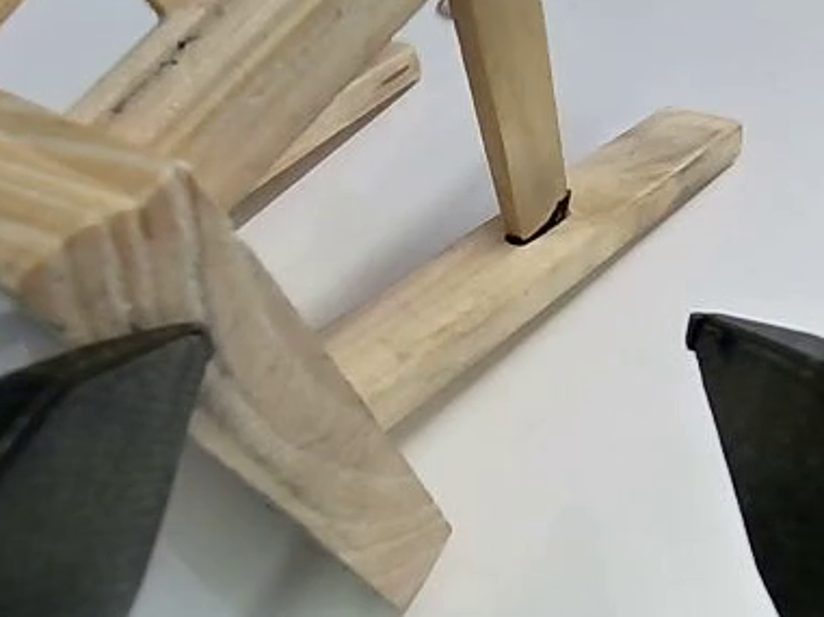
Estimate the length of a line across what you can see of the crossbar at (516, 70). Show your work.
Real size: about 2.4 cm
Edges: (468, 78), (550, 66)
Size in pixels = sqrt((550 - 468)^2 + (78 - 66)^2) = 83 px
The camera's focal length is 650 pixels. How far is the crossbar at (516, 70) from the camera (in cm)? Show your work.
Distance from the camera = focal length * real size / size in pixels = 650 * 2.4 / 83 = 18.8 cm
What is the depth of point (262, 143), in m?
0.13
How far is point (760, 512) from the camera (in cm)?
8.3
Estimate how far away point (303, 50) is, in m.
0.12
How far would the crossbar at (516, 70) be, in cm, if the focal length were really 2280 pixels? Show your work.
Distance from the camera = focal length * real size / size in pixels = 2280 * 2.4 / 83 = 65.9 cm
